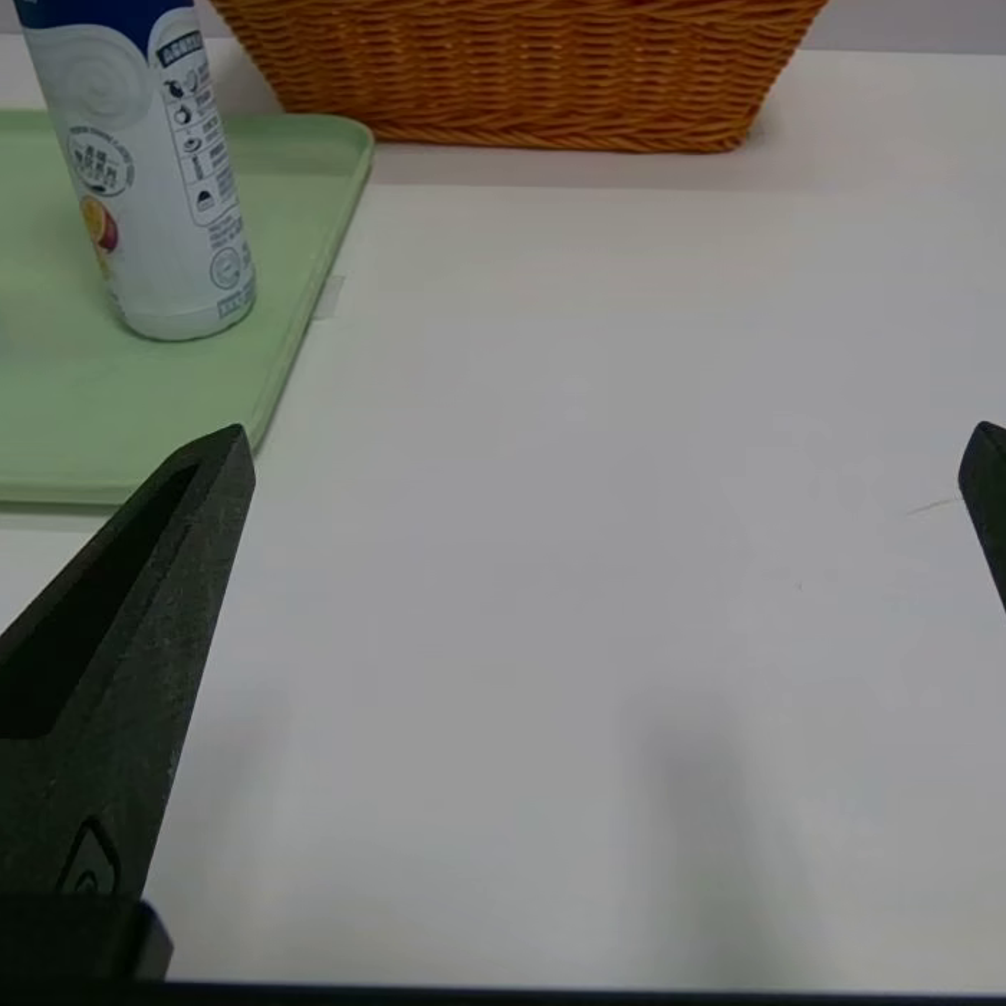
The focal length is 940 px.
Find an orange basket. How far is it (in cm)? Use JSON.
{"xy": [529, 58], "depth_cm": 40.8}
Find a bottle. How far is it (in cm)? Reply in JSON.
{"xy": [150, 160], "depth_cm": 27.6}
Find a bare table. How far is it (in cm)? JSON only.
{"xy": [673, 401], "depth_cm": 30.2}
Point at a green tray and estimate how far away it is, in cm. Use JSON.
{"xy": [29, 418], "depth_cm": 29.0}
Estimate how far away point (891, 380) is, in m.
0.312
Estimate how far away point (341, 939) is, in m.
0.177
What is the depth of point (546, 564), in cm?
24.9
